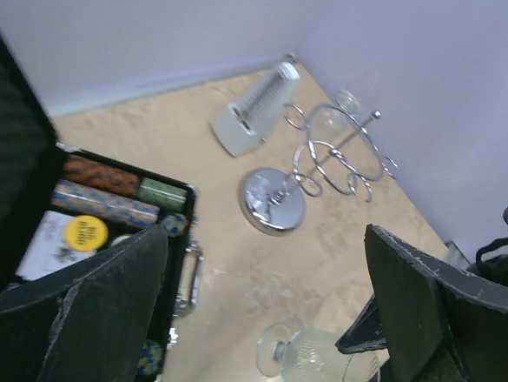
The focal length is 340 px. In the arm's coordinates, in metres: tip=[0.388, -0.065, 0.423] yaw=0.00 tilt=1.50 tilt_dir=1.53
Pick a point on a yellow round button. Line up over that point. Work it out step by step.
Yellow round button: at (85, 233)
Where the gripper would land: (119, 362)
Offset right in the picture ≈ -0.086 m
Offset up in the picture ≈ 0.143 m
Picture right, in the arm's axes = (cos(yaw), sin(yaw)) = (cos(0.00), sin(0.00)) = (1.000, 0.000)
Picture up, in the arm's axes = (-sin(yaw), cos(yaw)) = (0.000, 1.000)
Move = offset right · picture right + offset up · picture up = -0.086 · (1.000, 0.000) + 0.143 · (0.000, 1.000) = (-0.086, 0.143) m
Goal = tip + move = (0.388, -0.065) + (-0.086, 0.143) = (0.302, 0.078) m
Distance to move = √((-0.086)² + 0.143²) = 0.167 m
Lined up to begin with (within 0.02 m)? 0.167 ≥ 0.02, so no
